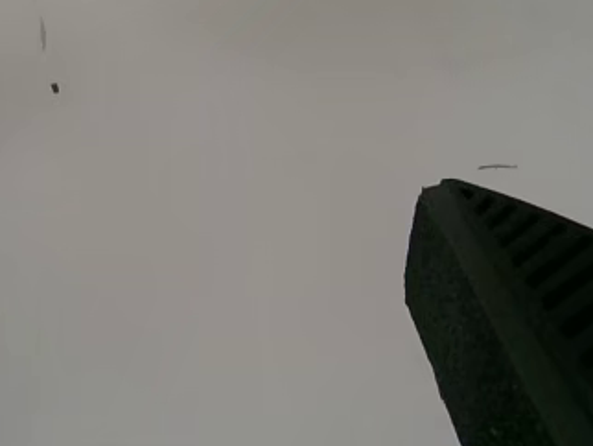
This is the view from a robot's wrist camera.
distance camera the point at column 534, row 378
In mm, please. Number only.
82
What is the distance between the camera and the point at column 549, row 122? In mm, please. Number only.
436
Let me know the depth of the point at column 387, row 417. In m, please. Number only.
0.385
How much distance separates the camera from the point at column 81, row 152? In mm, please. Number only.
387
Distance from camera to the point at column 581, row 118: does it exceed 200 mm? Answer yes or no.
yes
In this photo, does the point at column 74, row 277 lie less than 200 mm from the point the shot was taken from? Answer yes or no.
no
